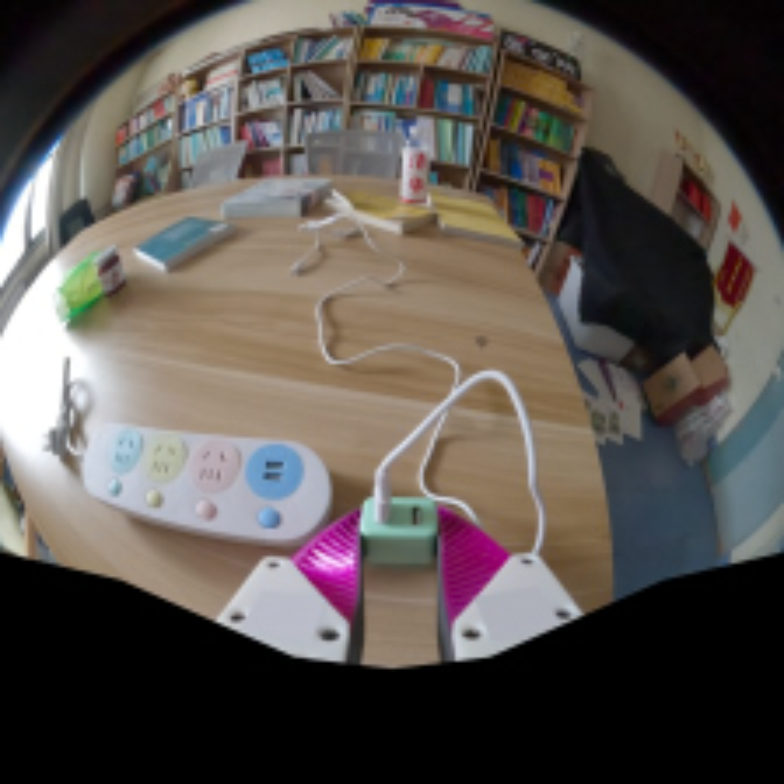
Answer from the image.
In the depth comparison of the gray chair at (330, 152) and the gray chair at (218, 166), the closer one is the gray chair at (330, 152).
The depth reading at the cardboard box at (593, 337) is 55 inches.
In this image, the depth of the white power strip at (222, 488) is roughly 7 inches.
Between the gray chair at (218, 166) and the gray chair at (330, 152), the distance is 42 inches.
